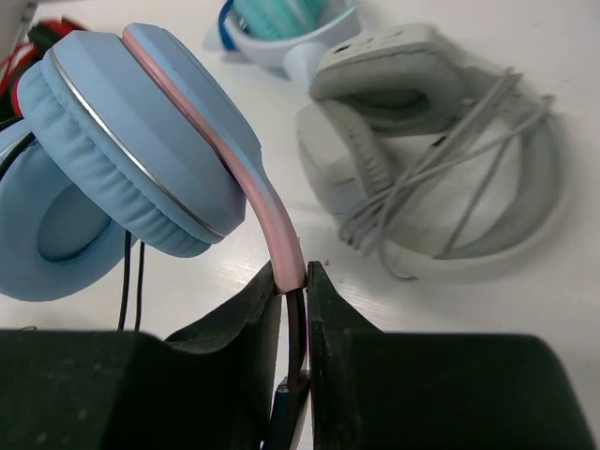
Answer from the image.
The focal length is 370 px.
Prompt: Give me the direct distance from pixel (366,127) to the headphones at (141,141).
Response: 188 millimeters

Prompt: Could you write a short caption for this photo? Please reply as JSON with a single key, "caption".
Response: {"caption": "A black gripper holds headphones by their band above a white surface with more headphones on it"}

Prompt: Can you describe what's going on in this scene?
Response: A black two-fingered gripper is holding a pair of light blue headphones by their pinkish band. On the white surface beyond lies a grey-white pair with its cable bundled up, along with a partly visible white and teal item at the top. Something red and black shows at the upper left.

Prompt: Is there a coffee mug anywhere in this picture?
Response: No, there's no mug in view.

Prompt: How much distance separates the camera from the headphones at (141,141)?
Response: 98 millimeters

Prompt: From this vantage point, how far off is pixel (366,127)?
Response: 259 millimeters

